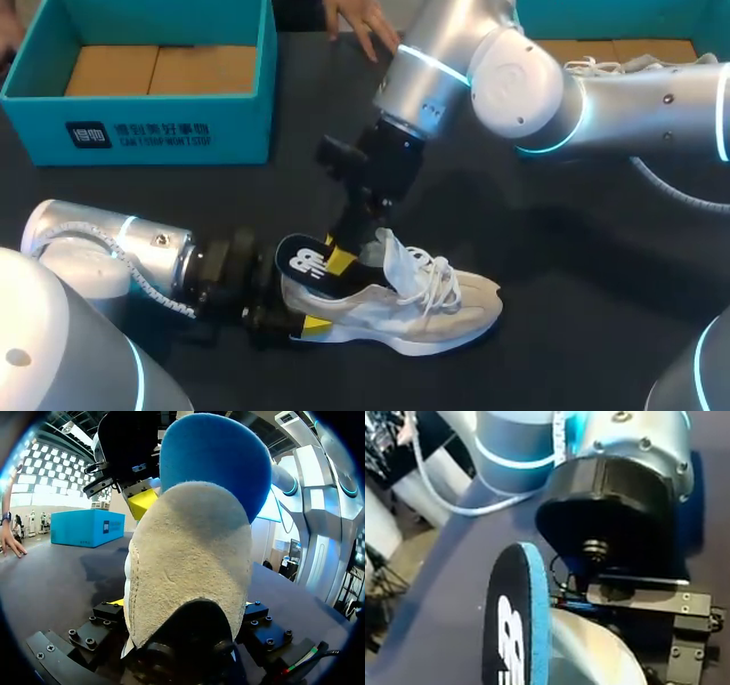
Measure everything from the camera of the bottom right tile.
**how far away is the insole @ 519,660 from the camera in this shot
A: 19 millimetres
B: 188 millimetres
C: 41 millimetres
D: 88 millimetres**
D

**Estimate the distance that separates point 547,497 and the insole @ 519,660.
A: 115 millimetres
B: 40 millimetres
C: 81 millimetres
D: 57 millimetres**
C

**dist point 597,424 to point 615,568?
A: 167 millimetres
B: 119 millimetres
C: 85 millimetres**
B

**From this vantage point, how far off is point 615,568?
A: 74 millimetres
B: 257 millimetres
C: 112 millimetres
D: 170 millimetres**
D

